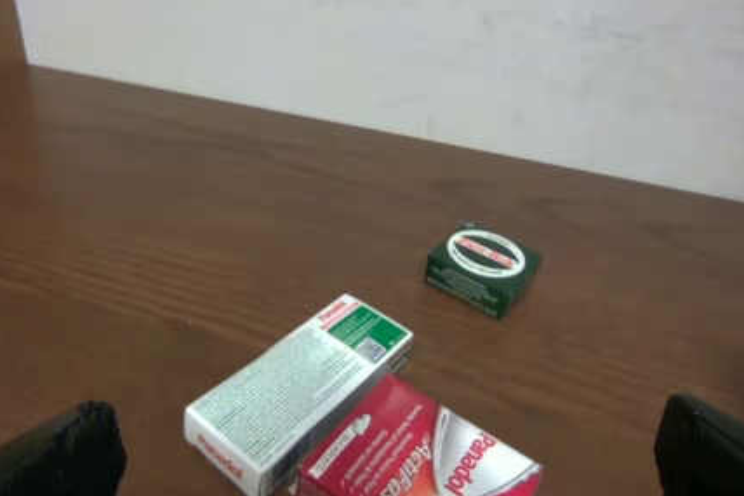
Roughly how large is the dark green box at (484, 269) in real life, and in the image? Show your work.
True size ≈ 6.6 cm
Edge pixels: (437, 245), (524, 289)
Apparent size = √((524 − 437)² + (289 − 245)²) = 97 px
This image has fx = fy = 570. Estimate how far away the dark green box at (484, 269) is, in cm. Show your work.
Depth = focal length × true size / apparent size = 570 × 6.6 / 97 = 38.8 cm
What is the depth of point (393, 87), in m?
0.59
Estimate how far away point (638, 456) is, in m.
0.30
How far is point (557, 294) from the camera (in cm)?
41.0
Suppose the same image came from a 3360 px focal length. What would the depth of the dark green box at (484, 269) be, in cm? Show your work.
Depth = focal length × true size / apparent size = 3360 × 6.6 / 97 = 228.6 cm
